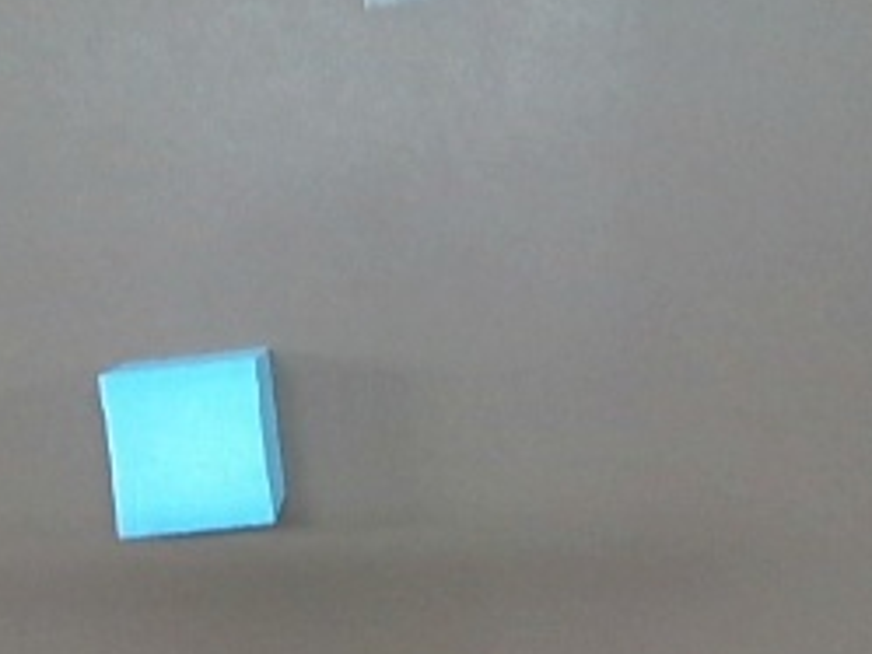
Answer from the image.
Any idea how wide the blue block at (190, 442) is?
2.5 inches.
